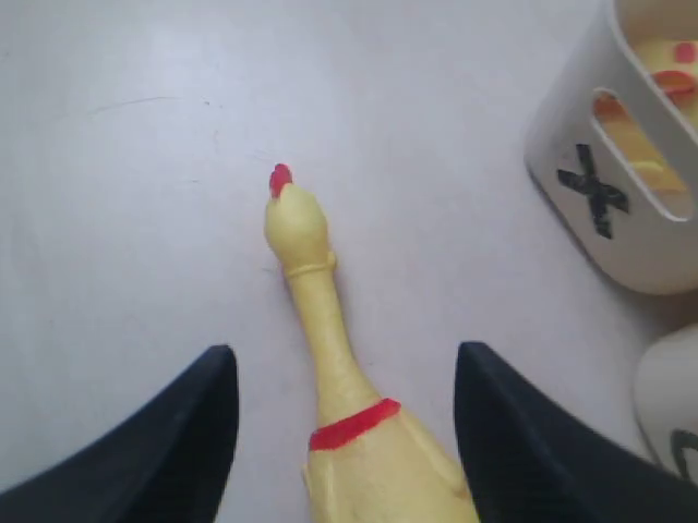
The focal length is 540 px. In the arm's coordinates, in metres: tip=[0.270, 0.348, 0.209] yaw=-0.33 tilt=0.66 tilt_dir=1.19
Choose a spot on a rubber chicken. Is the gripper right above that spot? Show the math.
Rubber chicken: at (376, 469)
Where the gripper would land: (324, 397)
Error right in the image ≈ 0.026 m
Error up in the image ≈ -0.033 m
Image right, in the arm's axes = (cos(yaw), sin(yaw)) = (cos(-0.33), sin(-0.33)) = (0.946, -0.324)
Image up, in the arm's axes = (-sin(yaw), cos(yaw)) = (0.324, 0.946)
Move = error right × image right + error up × image up = 0.026 × (0.946, -0.324) + (-0.033) × (0.324, 0.946) = (0.014, -0.040) m
Goal = tip + move = (0.270, 0.348) + (0.014, -0.040) = (0.284, 0.308) m
Distance to move = √(0.014² + (-0.040)²) = 0.042 m
Lined up (within 0.02 m)? 0.042 ≥ 0.02, so no
